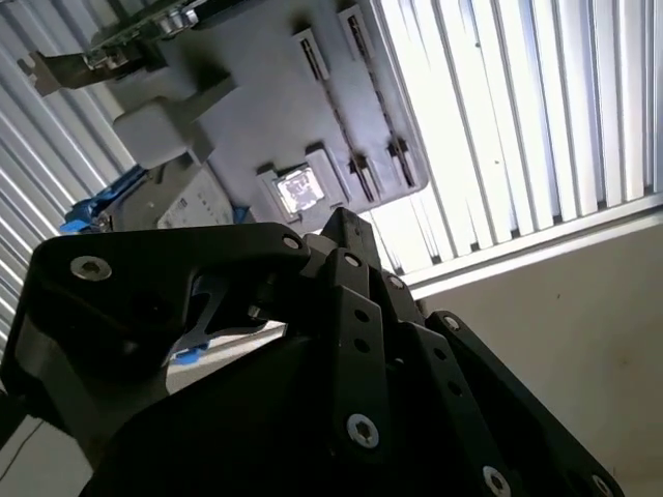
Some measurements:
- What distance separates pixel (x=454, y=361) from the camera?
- 9.2 cm
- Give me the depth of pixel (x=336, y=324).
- 8.5 cm
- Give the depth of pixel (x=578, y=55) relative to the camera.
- 31.0 cm
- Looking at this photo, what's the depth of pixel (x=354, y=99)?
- 32.3 cm
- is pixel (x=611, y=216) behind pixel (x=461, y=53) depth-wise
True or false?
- true
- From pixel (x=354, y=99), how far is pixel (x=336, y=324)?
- 27.4 cm
